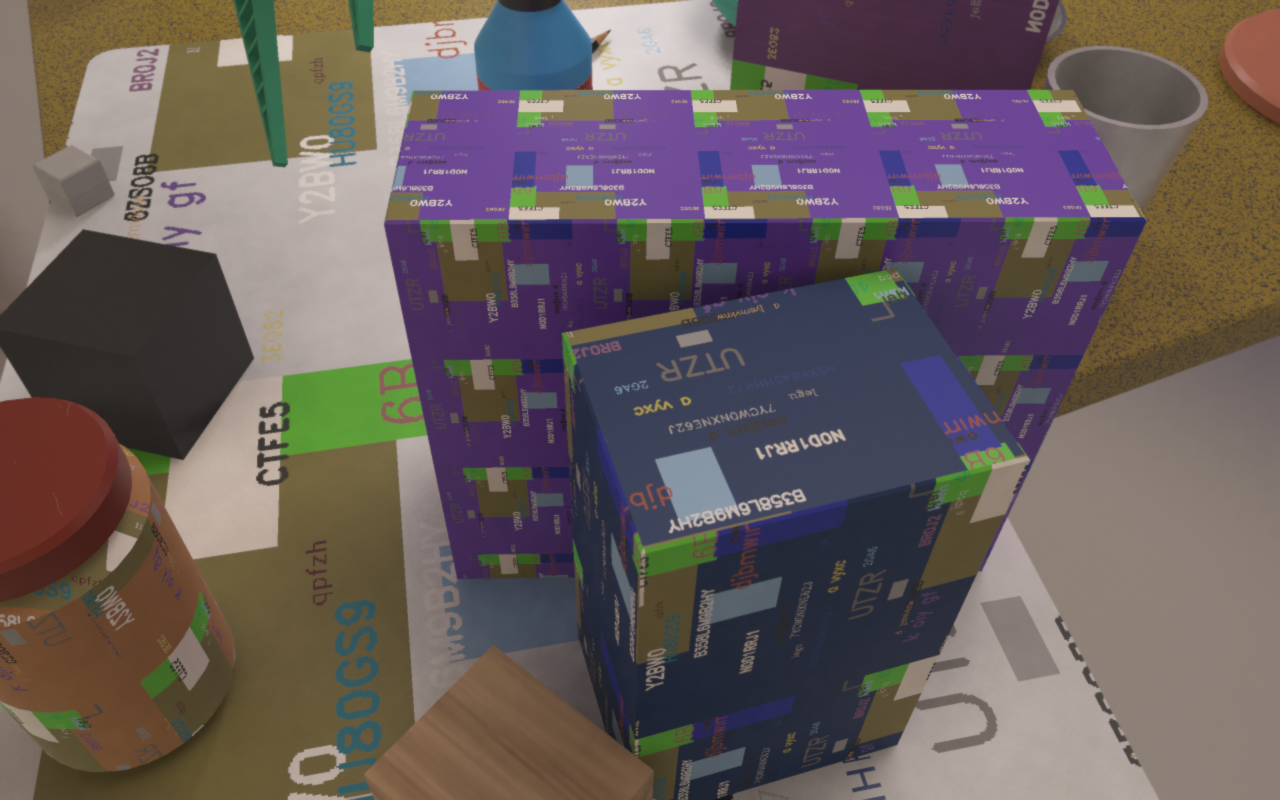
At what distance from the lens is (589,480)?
0.270m

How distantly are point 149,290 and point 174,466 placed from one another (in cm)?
7.2

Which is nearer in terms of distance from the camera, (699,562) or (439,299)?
(699,562)

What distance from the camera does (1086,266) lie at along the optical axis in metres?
0.286

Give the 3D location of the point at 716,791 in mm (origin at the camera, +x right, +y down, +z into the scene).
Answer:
(24, 125, 334)

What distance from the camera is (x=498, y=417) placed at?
12.81 inches

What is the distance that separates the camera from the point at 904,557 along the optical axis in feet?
0.838

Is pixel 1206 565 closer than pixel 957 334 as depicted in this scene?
No

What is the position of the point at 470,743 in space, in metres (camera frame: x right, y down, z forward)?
(-0.048, 0.097, 0.295)

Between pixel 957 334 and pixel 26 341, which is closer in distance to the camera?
pixel 957 334

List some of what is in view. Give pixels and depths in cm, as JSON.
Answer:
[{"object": "box", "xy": [774, 525], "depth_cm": 22.7}]

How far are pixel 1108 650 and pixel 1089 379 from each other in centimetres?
110.3

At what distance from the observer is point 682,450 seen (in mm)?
238

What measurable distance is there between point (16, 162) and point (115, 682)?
2.213 metres

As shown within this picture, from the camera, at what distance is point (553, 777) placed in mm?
289

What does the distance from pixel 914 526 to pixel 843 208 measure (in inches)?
3.38

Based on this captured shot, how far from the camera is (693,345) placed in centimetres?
26.1

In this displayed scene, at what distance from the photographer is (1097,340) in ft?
1.595
